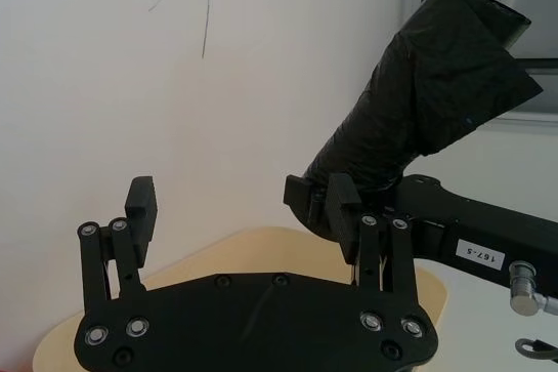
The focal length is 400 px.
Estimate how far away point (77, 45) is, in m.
0.315
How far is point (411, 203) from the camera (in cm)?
22.1
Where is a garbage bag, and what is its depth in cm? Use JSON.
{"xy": [445, 77], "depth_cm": 16.8}
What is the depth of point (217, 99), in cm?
46.3
